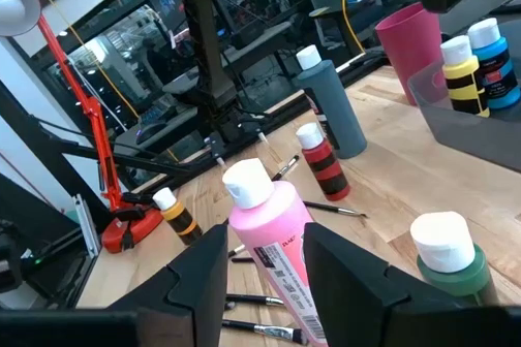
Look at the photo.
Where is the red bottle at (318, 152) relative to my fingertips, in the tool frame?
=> 8.4 centimetres to the right / 5.5 centimetres down / 28.6 centimetres forward
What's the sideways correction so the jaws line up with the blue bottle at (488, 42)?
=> 26.7 centimetres to the right
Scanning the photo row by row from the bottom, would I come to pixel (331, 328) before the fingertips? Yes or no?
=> yes
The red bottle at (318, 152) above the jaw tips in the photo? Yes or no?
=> yes
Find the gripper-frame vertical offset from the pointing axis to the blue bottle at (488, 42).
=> 6.7 centimetres up
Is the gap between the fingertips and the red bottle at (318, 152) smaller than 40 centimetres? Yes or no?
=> yes
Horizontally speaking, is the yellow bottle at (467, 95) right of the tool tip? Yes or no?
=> yes
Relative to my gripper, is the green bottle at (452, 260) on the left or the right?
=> right
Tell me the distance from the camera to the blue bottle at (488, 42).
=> around 36.8 centimetres
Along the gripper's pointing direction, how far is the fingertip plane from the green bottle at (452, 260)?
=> around 4.7 centimetres
